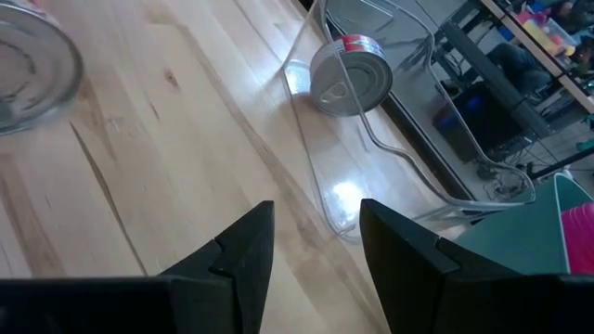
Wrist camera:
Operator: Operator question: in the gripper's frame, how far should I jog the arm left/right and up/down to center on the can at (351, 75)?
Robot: right: 1.8 inches and up: 1.3 inches
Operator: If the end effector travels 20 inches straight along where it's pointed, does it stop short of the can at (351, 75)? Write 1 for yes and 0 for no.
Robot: 0
